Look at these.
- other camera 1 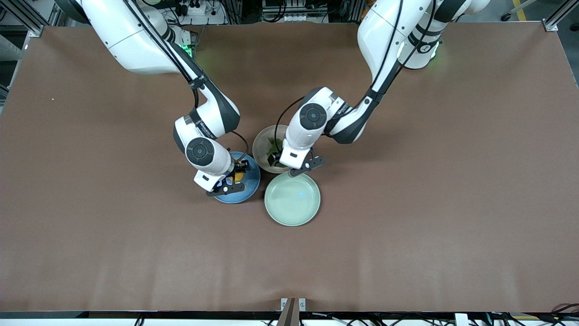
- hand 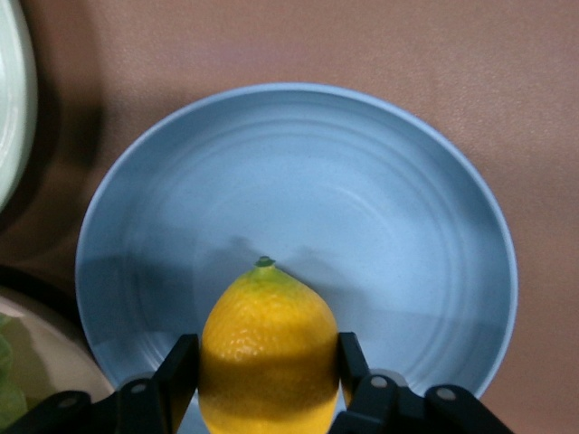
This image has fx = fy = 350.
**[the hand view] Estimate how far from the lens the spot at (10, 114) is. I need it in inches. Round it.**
Around 6 in.

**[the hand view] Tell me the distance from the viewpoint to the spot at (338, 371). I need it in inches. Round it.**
Roughly 6 in from the viewpoint.

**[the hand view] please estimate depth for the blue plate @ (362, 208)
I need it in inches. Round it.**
Roughly 6 in.

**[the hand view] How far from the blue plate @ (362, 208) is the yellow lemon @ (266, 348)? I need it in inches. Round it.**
Somewhere around 3 in.

